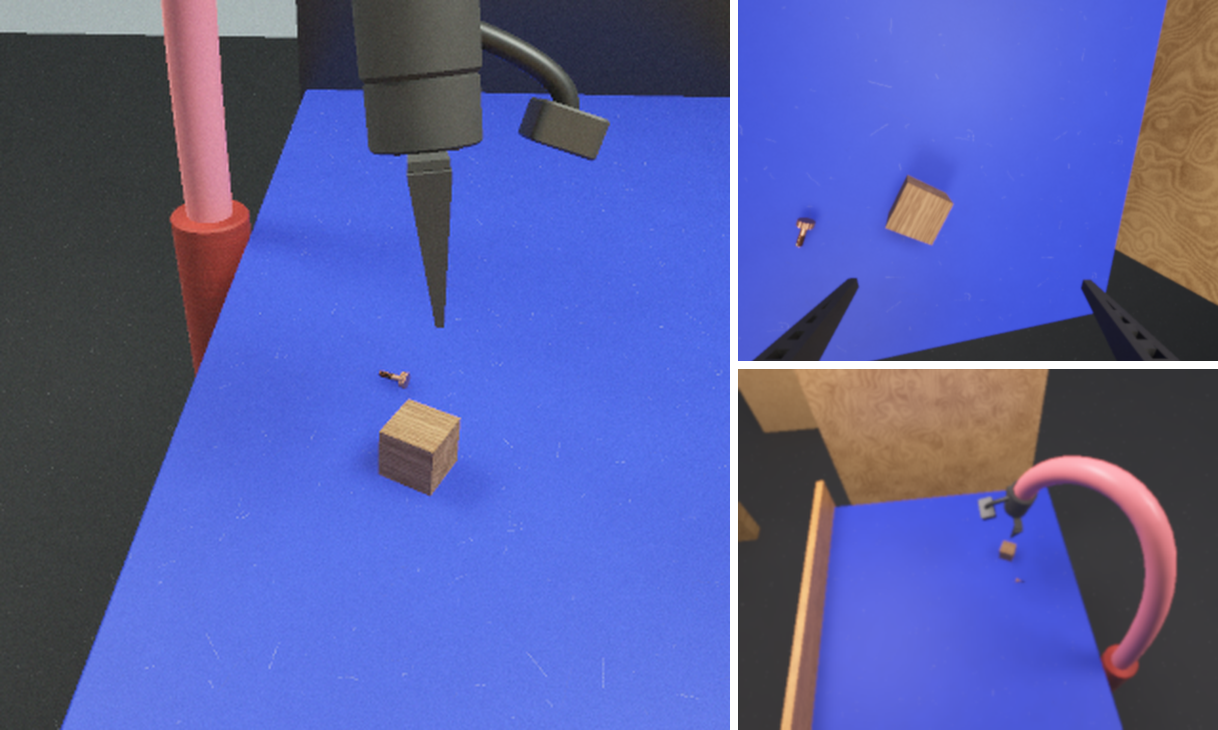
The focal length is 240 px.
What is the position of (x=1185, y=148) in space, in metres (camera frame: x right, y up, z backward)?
(0.401, 0.059, -0.471)

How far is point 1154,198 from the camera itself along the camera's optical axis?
52.3 cm

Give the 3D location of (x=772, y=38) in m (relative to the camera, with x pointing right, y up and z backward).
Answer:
(-0.159, 0.107, -0.196)

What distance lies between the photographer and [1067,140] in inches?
11.28

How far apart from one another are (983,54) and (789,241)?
0.257m

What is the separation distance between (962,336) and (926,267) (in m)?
0.119

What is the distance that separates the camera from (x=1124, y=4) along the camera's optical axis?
27.6cm

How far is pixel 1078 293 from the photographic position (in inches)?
13.35

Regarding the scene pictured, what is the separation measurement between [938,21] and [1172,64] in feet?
1.685

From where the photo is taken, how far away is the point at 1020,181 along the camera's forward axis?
27.8cm

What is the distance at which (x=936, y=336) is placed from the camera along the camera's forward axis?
0.932 feet

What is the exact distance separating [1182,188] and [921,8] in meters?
0.541

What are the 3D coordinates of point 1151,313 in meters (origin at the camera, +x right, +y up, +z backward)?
(1.314, -1.016, -1.707)

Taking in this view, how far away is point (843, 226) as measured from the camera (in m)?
0.232

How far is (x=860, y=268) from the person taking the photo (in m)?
0.243

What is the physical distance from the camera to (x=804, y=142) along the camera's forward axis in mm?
212
